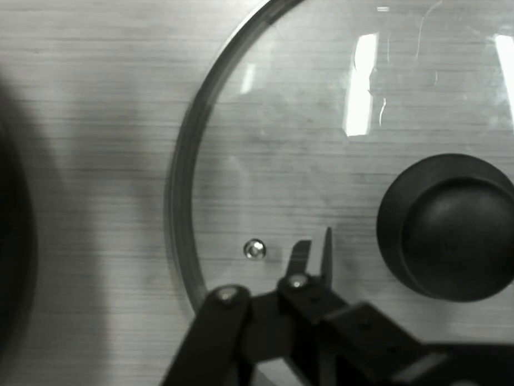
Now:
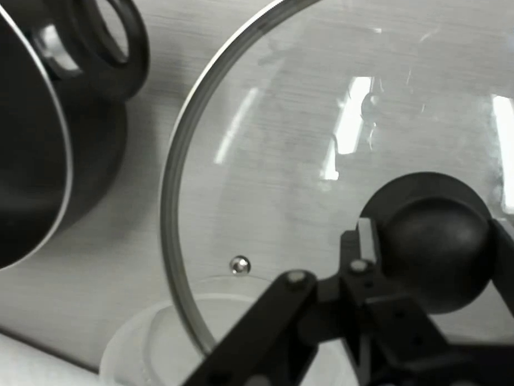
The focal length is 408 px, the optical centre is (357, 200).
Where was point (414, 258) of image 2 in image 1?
moved
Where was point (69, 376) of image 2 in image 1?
out of view
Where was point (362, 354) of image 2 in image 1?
on the gripper
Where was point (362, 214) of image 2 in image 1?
moved
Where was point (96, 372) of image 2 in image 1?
out of view
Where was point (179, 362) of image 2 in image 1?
out of view
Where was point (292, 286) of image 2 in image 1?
on the gripper
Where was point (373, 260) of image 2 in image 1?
on the gripper
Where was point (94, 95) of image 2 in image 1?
out of view
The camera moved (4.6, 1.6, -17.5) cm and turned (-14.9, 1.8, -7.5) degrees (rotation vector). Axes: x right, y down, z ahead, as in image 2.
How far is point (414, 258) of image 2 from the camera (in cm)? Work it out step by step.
In image 1: it moved, so can't triangulate
Estimated depth: about 15.6 cm
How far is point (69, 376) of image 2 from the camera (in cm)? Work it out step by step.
In image 1: out of view, so can't triangulate
Estimated depth: about 44.2 cm
